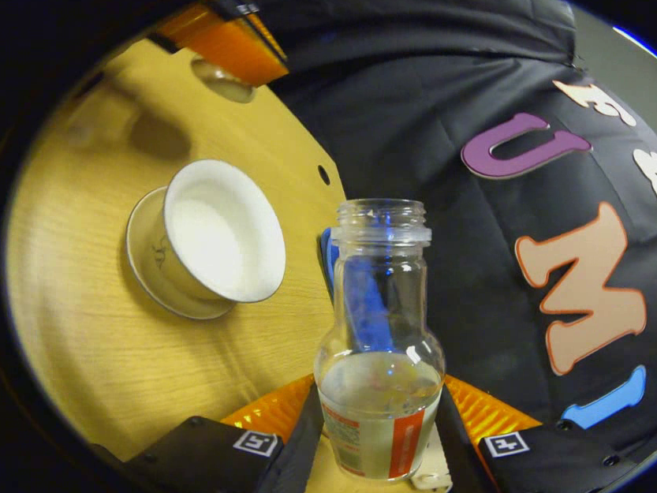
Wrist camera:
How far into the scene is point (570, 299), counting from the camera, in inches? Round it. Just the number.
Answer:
13
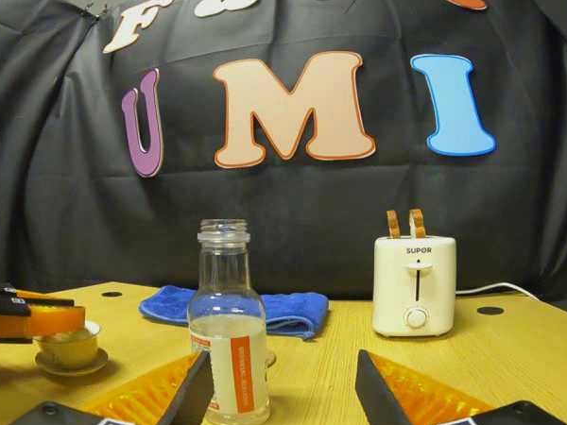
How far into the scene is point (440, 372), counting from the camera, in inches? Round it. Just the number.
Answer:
10
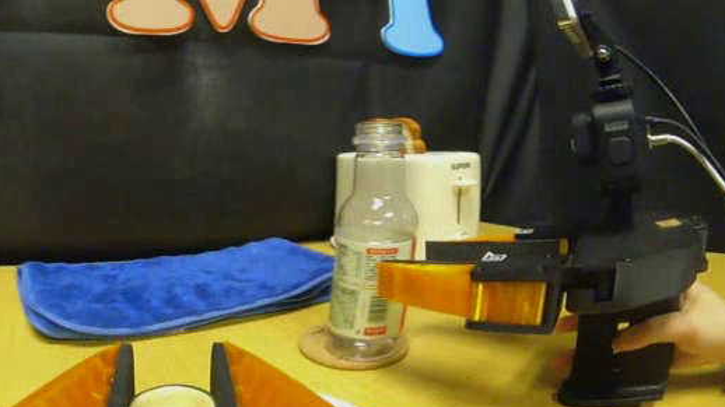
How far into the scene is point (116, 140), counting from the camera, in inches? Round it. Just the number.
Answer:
19
